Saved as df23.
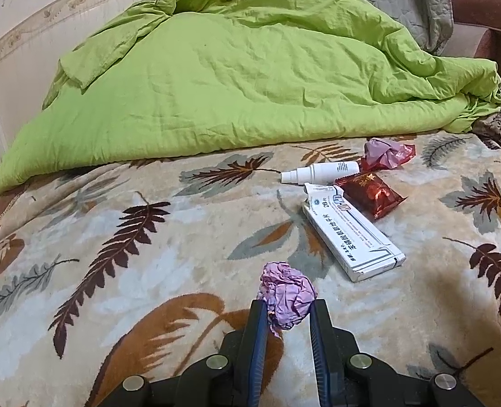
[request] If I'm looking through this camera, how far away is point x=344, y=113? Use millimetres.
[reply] 479
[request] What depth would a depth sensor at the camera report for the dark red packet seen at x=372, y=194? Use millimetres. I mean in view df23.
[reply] 275
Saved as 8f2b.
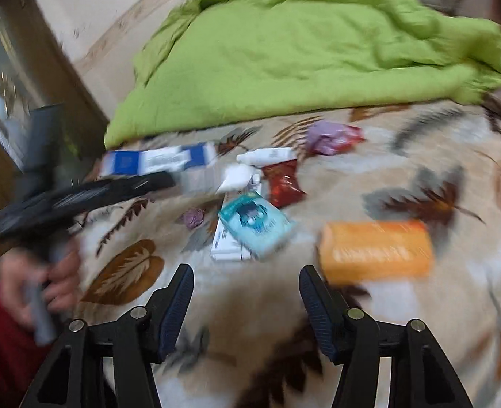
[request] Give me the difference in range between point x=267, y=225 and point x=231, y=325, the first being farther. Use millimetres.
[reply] 44
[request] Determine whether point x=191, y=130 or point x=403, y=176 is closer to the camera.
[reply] point x=403, y=176
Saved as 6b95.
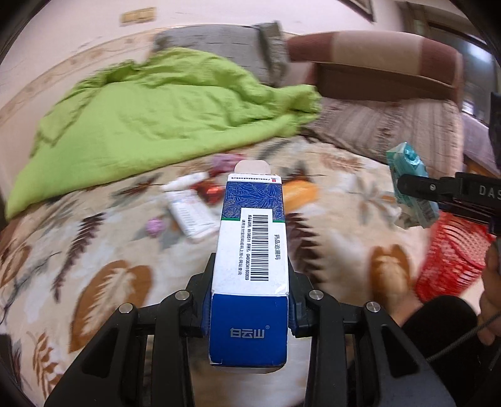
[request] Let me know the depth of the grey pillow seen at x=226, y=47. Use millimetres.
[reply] 649
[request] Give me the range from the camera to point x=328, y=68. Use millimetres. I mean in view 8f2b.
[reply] 397
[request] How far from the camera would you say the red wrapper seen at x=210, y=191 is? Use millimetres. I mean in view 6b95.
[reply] 345
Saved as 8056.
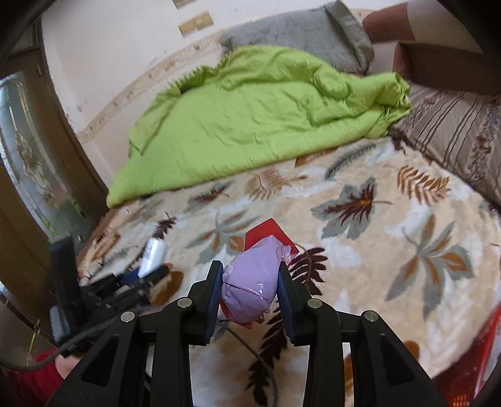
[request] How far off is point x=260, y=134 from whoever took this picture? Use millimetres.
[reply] 561
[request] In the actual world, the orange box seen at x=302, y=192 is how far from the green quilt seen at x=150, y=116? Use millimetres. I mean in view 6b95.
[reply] 528
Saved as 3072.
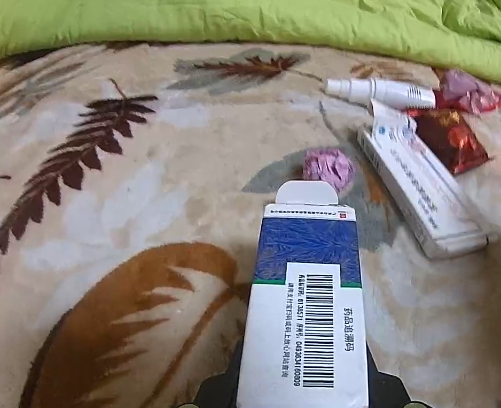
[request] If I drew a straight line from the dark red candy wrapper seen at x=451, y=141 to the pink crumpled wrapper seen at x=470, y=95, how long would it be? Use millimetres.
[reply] 94
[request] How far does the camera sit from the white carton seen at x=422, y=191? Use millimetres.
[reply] 178
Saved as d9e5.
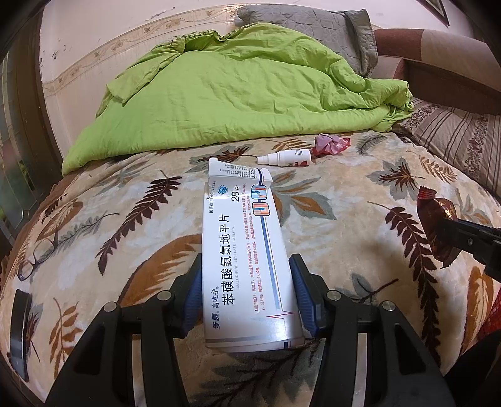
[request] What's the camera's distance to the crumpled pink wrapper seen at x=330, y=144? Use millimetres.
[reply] 333
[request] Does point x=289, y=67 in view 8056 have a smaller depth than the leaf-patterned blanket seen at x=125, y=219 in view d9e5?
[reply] No.
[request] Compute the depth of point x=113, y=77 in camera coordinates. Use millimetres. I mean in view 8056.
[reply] 697
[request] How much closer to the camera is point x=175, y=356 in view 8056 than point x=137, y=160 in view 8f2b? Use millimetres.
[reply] 154
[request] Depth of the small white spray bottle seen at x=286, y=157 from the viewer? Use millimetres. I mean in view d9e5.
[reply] 329
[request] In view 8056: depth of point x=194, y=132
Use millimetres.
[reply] 620
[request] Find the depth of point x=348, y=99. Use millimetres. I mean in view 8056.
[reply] 432
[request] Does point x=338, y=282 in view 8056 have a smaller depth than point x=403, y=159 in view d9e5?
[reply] Yes.
